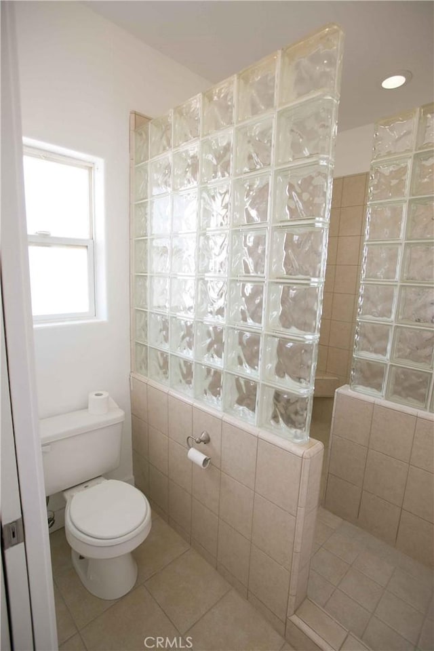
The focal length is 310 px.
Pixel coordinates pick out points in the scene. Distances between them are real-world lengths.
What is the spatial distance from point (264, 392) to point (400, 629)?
1.19 metres

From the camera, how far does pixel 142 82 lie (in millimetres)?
1755

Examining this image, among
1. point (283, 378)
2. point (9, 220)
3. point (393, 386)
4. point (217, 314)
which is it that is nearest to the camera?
point (9, 220)

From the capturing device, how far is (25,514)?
0.68 meters

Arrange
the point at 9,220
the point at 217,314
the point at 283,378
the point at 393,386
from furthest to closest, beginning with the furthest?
the point at 393,386 > the point at 217,314 > the point at 283,378 > the point at 9,220

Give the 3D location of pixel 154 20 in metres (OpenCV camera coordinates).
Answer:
(-0.31, -1.51, 1.53)

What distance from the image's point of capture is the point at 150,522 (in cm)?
142

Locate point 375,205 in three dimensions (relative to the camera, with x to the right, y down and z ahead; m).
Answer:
(0.87, -0.66, 1.70)

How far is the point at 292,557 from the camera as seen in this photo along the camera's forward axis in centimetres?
122

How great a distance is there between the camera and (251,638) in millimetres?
1303

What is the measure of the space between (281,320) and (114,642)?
1.49 metres

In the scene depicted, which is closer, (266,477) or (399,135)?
(266,477)

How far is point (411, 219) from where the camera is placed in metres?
1.58

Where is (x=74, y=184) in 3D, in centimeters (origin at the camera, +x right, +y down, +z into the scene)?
(-79, -79, 173)

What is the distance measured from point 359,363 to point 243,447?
916mm

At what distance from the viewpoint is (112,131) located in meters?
1.70

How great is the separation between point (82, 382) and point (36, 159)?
1204 mm

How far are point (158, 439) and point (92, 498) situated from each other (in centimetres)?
45

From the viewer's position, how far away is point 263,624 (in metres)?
1.35

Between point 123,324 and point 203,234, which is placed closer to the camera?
point 203,234

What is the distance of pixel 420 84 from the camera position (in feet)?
6.59

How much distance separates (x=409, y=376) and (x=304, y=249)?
40.8 inches

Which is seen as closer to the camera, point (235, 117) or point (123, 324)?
point (235, 117)
